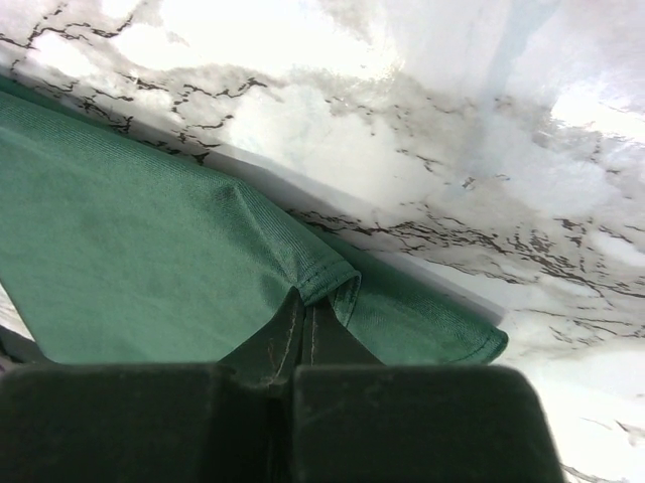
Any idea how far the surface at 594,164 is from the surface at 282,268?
About 9.3cm apart.
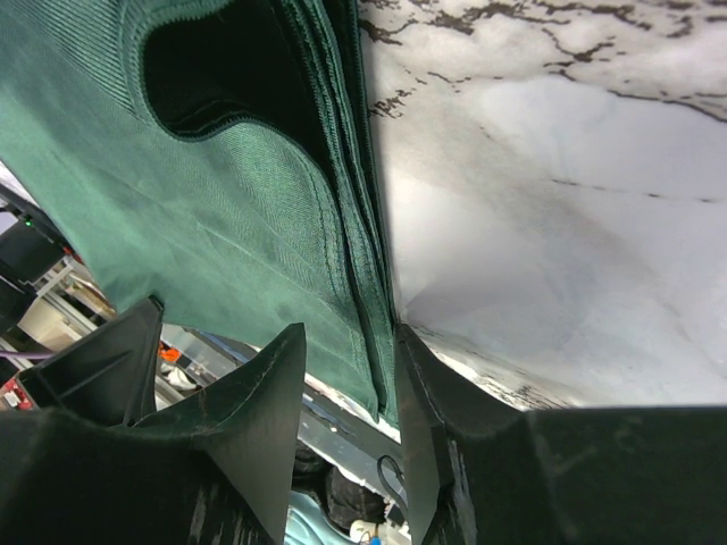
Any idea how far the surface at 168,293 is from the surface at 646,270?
About 26.3cm apart.
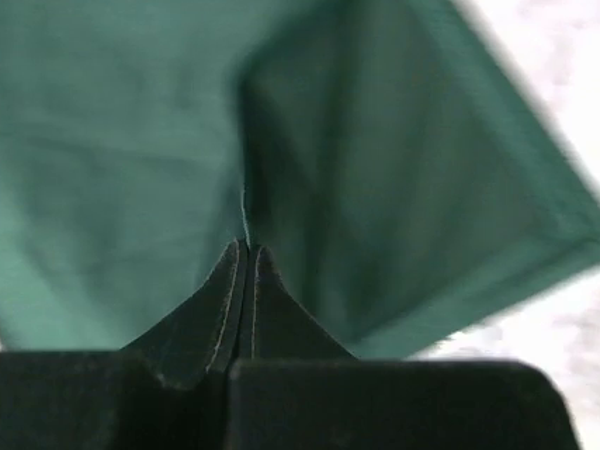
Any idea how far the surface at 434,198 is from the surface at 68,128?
About 14.2cm apart.
